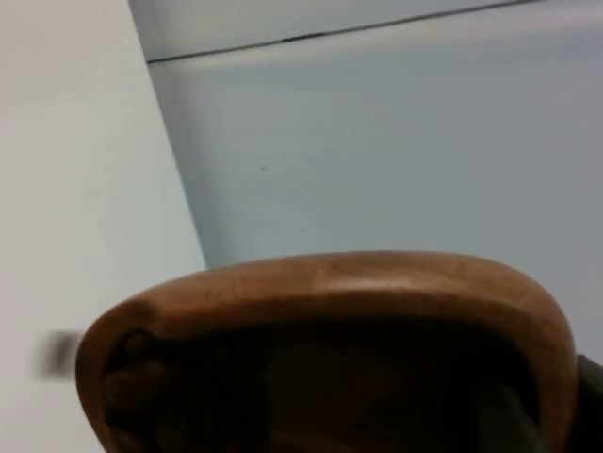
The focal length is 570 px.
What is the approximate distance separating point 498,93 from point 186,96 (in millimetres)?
286

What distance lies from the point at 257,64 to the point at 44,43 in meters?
0.172

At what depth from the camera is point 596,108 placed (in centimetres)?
47.8

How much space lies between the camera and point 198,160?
590 millimetres

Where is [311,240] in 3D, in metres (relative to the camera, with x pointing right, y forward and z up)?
(0.011, 0.579, 0.003)

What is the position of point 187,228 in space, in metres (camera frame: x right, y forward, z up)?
(-0.115, 0.582, 0.014)

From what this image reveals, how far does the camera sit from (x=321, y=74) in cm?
49.3

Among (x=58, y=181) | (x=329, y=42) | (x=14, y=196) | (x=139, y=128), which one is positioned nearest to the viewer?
(x=14, y=196)

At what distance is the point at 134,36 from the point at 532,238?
40.3cm

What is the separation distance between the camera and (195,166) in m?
0.595

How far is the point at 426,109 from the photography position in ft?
1.638

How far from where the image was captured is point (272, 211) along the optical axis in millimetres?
581

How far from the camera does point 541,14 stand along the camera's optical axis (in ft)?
1.481

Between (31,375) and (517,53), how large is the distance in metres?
0.449

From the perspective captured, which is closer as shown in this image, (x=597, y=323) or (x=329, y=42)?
(x=329, y=42)

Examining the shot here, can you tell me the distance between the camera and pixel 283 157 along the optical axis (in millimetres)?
545

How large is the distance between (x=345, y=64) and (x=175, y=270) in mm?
253

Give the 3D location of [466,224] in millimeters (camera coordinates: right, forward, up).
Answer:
(156, 539, 17)

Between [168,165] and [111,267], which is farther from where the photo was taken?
[168,165]

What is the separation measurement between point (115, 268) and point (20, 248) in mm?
94

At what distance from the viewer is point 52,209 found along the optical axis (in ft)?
1.429

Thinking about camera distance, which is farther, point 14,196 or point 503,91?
point 503,91

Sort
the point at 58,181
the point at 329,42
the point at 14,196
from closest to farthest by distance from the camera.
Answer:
the point at 14,196
the point at 58,181
the point at 329,42
